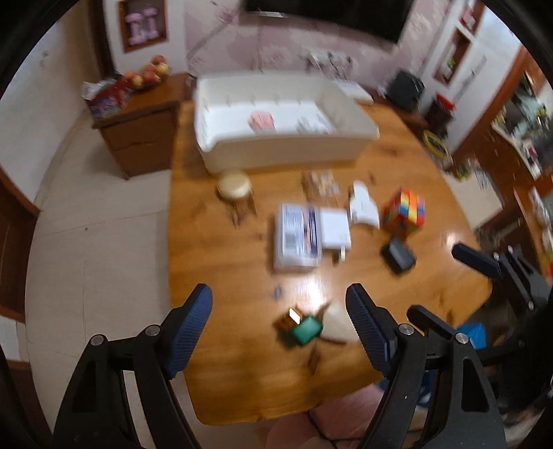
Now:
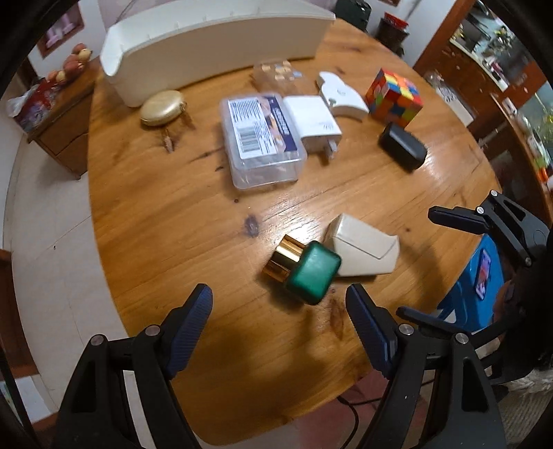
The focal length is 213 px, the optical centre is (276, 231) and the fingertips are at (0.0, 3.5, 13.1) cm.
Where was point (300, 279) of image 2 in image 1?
[297, 332]
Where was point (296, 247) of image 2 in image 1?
[299, 313]
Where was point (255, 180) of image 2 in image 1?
[287, 267]
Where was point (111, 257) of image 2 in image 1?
[179, 283]
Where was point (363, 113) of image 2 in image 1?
[374, 228]
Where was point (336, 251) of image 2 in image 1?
[322, 322]
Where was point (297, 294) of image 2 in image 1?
[293, 340]
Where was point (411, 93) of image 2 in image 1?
[417, 213]
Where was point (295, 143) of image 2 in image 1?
[317, 251]
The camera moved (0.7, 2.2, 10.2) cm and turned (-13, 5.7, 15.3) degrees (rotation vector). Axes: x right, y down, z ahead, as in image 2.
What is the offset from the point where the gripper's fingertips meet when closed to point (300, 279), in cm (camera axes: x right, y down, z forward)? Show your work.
In image 1: (297, 332)
Lens distortion: small
Without the rotation = (297, 332) rotated by (13, -5.7, -15.3) degrees = (293, 272)
Shift in x = 293 - 300 = -7 px, too small to triangulate
Depth: about 12.4 cm
Right of the camera = (x - centre x) * depth / focal length = (300 - 276) * 12.4 / 213 = 1.4 cm
Down from the camera = (y - centre y) * depth / focal length = (279 - 231) * 12.4 / 213 = 2.8 cm
Offset = (right, down, depth) - fingertips = (1.4, 2.8, 12.4) - (0.0, 3.5, 13.1) = (1.4, -0.7, -0.7) cm
Between the fingers? yes
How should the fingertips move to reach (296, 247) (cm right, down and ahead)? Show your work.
In image 1: (299, 313)
Lens distortion: small
Without the rotation = (299, 313) rotated by (13, -5.7, -15.3) degrees = (290, 256)
Shift in y = 256 - 247 = 9 px, too small to triangulate
Depth: about 13.4 cm
Right of the camera = (x - centre x) * depth / focal length = (296 - 276) * 13.4 / 213 = 1.3 cm
Down from the camera = (y - centre y) * depth / focal length = (247 - 231) * 13.4 / 213 = 1.0 cm
Offset = (right, down, depth) - fingertips = (1.3, 1.0, 13.4) - (0.0, 3.5, 13.1) = (1.3, -2.5, 0.3) cm
Between the fingers? no
